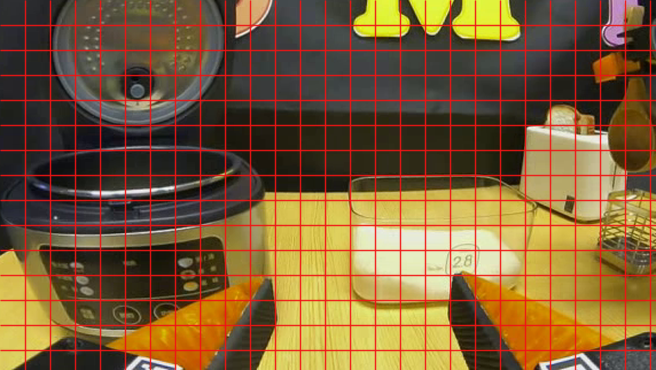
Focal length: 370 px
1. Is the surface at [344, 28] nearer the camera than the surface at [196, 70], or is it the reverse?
The surface at [196, 70]
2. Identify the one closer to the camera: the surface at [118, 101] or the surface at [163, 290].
The surface at [163, 290]
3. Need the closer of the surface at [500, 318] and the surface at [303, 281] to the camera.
The surface at [500, 318]
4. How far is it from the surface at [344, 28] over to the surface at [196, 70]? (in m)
0.368 m
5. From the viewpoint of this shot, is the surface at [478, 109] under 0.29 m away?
No
